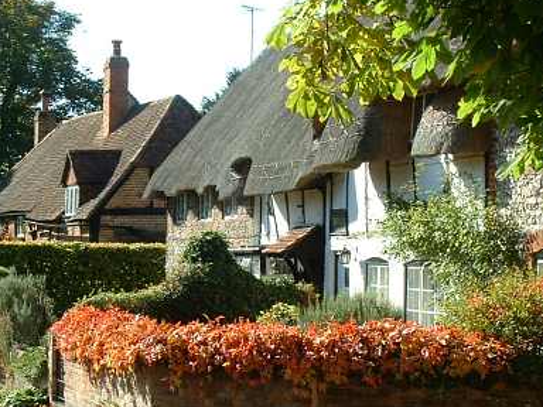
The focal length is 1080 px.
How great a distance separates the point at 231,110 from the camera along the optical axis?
3315 centimetres

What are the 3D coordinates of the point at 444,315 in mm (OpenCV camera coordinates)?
(2338, 1518, 14594)

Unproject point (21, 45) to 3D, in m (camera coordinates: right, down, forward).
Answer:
(-12.98, -8.20, 55.71)

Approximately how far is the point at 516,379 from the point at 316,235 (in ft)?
39.5

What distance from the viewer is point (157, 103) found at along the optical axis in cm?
4347

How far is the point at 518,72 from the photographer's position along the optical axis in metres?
5.77

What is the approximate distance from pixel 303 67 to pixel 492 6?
10.2 feet

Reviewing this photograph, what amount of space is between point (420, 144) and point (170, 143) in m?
23.2

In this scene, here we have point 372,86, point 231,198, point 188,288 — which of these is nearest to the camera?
point 372,86

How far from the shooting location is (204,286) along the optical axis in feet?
60.8

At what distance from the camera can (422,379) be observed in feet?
40.0

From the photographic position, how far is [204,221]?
32111mm

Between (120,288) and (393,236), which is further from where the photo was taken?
(120,288)

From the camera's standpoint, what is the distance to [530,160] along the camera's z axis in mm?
6453

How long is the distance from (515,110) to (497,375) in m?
6.96

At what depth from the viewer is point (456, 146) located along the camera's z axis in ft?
57.9

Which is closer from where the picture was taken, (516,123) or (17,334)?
(516,123)

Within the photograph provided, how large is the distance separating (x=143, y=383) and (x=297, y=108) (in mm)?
5340

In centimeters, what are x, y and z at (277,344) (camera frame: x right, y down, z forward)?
(7, 160, 1222)

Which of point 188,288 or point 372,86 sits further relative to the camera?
point 188,288

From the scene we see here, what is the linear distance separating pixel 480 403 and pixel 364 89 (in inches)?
206

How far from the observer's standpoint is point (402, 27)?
651 cm

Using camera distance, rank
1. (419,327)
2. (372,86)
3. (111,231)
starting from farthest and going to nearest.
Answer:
(111,231) > (419,327) > (372,86)
